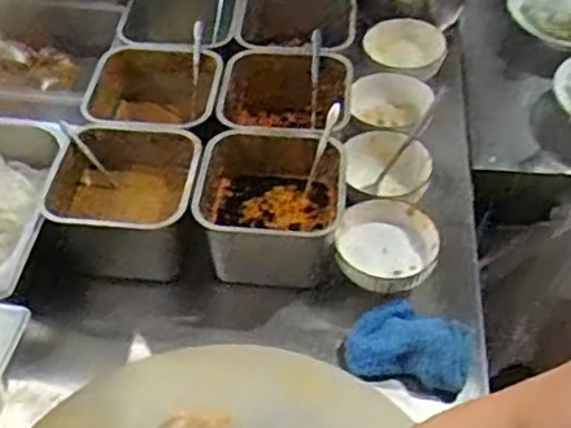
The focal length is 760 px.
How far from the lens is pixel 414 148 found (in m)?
0.939

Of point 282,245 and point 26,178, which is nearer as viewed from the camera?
point 282,245

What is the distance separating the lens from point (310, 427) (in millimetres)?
713

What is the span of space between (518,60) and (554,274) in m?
0.311

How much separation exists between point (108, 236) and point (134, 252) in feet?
0.119

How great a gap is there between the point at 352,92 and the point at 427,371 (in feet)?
1.267

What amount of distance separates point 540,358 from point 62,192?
2.410 feet

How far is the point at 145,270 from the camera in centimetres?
85.5

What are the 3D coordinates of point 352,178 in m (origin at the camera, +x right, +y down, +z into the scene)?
(0.080, -0.043, 0.905)

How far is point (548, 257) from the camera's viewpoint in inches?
41.49

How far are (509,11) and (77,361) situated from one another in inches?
32.88

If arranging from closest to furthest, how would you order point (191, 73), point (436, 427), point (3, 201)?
point (436, 427) < point (3, 201) < point (191, 73)

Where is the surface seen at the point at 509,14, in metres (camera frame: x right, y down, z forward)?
(0.360, -0.320, 1.222)

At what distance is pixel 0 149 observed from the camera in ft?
3.135

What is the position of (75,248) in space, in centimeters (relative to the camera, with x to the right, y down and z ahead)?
(-23.2, 3.8, 83.2)

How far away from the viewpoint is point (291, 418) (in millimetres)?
715

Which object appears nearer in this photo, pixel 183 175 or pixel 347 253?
pixel 347 253

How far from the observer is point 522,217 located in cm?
104.1

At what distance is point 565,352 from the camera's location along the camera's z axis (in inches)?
44.79

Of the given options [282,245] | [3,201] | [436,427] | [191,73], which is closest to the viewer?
[436,427]

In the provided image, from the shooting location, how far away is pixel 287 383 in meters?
0.776

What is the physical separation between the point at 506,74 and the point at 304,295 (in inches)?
18.45
